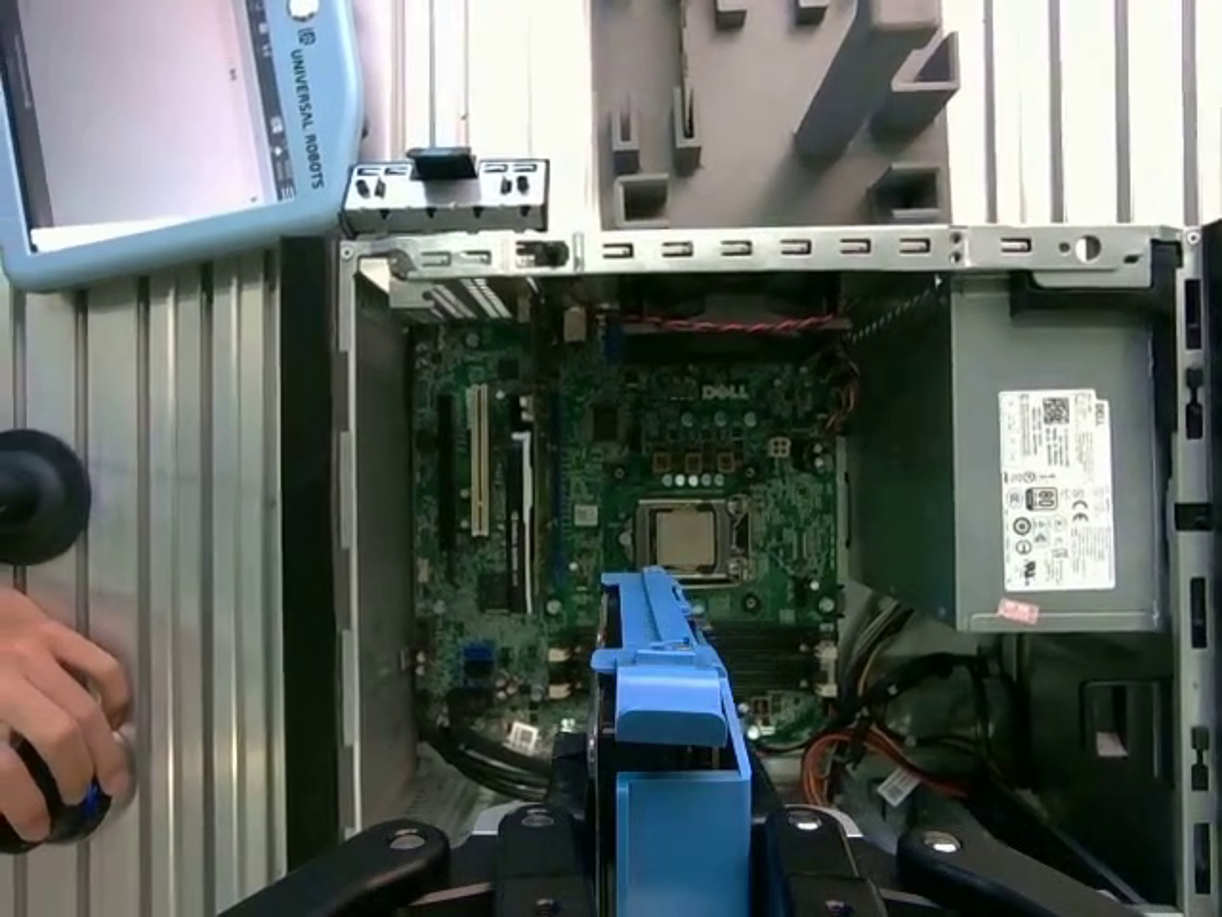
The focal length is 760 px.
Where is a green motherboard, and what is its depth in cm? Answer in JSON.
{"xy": [583, 449], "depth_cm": 43.4}
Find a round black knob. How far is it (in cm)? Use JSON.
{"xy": [44, 478], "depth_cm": 45.1}
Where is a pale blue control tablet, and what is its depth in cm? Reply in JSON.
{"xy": [180, 132], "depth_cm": 43.2}
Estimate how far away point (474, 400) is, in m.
0.423
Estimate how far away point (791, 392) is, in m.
0.431
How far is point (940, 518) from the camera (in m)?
0.305
